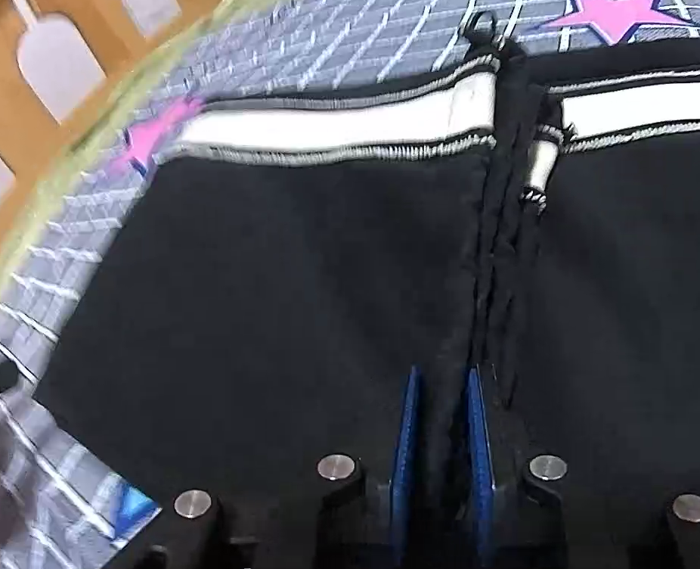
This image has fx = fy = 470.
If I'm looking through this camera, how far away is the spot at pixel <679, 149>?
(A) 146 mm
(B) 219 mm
A
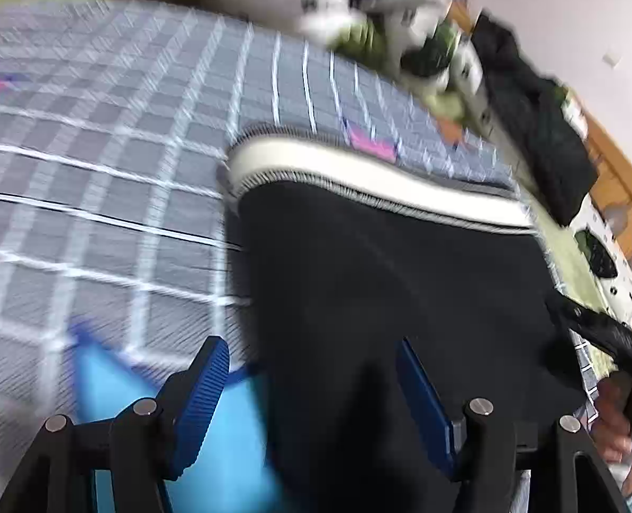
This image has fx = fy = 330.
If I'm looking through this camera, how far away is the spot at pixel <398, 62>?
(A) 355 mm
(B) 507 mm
B
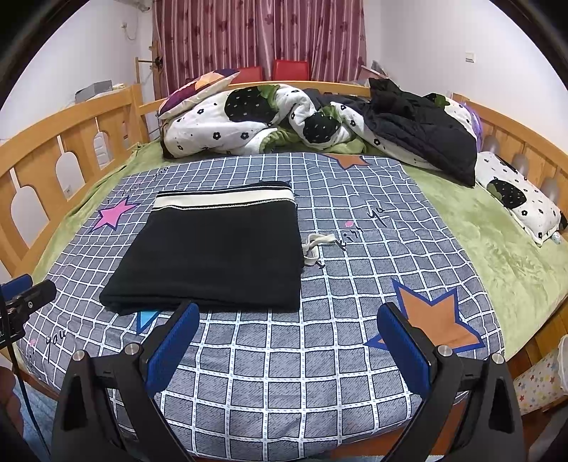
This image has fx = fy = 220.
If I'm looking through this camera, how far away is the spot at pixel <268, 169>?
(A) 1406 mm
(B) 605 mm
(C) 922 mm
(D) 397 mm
B
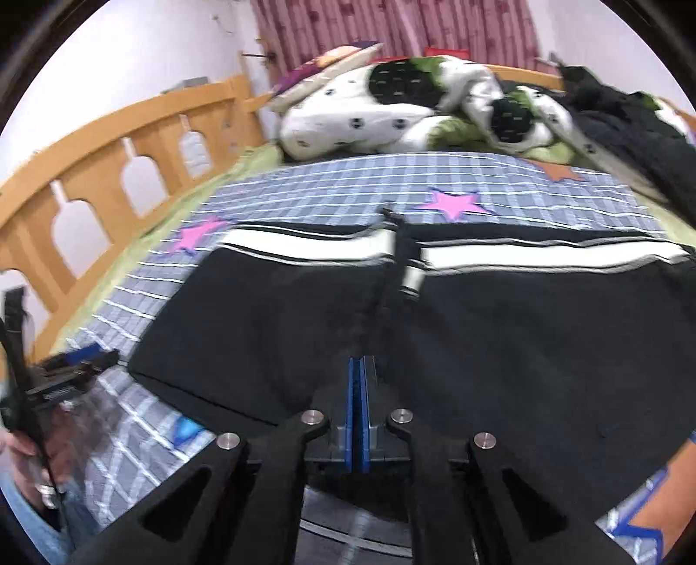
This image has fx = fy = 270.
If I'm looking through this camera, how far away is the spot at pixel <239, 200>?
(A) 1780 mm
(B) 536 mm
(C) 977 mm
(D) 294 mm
B
